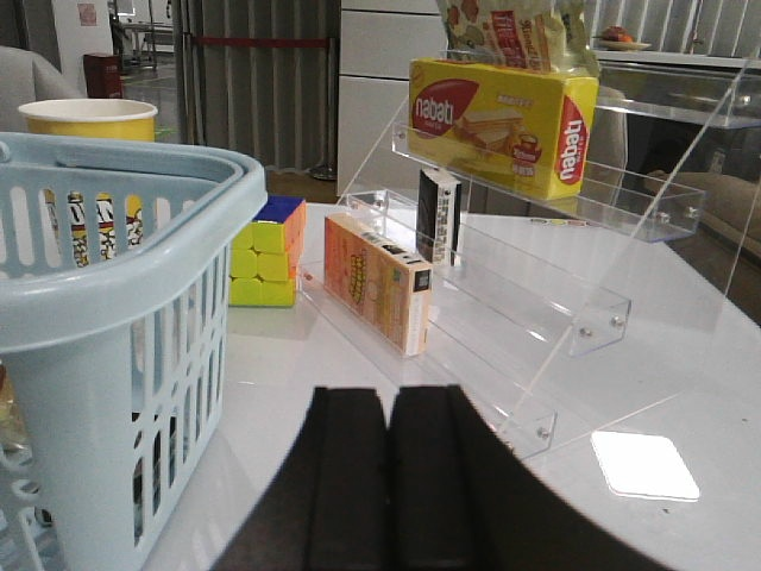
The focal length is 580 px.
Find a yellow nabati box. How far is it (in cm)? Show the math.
Pixel: (511, 127)
Endpoints: (491, 181), (505, 66)
Size in pixels = √((505 − 491)² + (181 − 66)²) = 116 px
True size ≈ 9.2 cm
Depth = focal length × true size / size in pixels = 580 × 9.2 / 116 = 46.0 cm
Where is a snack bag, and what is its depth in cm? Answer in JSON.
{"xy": [538, 36], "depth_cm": 47.9}
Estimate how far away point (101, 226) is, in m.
0.393
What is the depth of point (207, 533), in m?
0.332
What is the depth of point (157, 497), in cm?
30.7
